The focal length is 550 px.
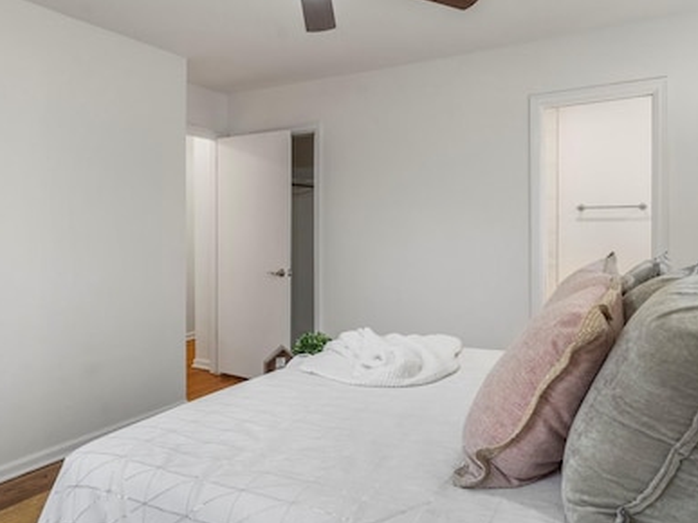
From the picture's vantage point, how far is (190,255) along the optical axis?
6.53m

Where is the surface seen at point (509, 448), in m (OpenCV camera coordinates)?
(0.33, 0.39, 1.19)

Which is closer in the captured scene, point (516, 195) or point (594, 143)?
point (516, 195)

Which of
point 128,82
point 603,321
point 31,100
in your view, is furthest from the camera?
point 128,82

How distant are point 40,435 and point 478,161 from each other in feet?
10.4

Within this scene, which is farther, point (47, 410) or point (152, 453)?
point (47, 410)

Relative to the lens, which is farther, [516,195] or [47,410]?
[516,195]

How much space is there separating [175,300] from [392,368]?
2.22m

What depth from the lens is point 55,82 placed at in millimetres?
2953

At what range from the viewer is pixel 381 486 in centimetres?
122

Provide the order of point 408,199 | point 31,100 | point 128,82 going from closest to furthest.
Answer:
point 31,100 < point 128,82 < point 408,199

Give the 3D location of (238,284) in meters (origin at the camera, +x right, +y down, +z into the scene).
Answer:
(-0.95, 0.19, 4.67)

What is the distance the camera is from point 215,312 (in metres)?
4.84

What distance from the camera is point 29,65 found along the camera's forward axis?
2.82 m

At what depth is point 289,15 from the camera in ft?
9.97

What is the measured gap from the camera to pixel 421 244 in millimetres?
4001

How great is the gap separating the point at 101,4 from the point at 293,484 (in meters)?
2.77

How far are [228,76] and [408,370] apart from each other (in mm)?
3071

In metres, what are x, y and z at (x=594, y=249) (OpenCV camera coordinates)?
(2.01, -0.11, 4.62)

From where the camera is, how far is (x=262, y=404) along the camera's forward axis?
176cm

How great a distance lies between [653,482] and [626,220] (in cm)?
405

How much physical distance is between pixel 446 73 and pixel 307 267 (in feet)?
8.03

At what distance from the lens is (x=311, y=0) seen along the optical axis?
6.96 ft
